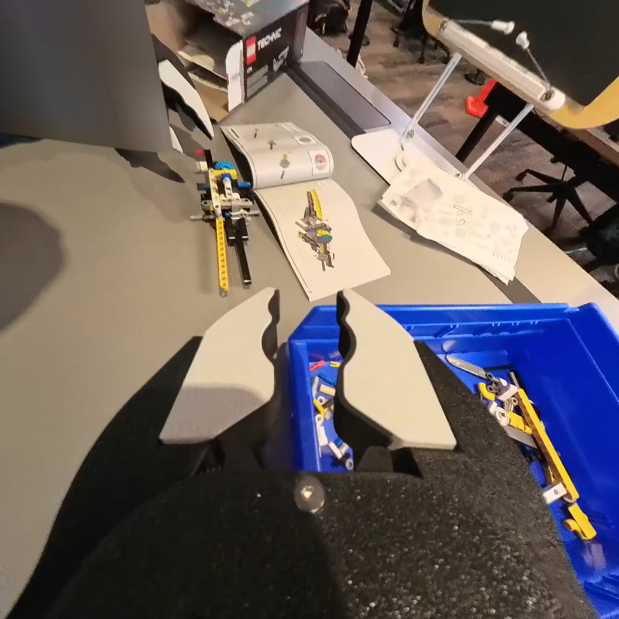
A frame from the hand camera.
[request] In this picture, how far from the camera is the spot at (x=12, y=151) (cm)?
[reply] 33.7 cm
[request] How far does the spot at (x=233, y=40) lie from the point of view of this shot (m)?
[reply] 0.481 m
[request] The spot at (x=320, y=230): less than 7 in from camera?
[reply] no
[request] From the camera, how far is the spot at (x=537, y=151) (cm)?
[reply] 250.4 cm
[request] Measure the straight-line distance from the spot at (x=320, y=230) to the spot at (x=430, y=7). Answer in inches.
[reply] 15.7 in
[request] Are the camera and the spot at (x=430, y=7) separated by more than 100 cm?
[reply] no
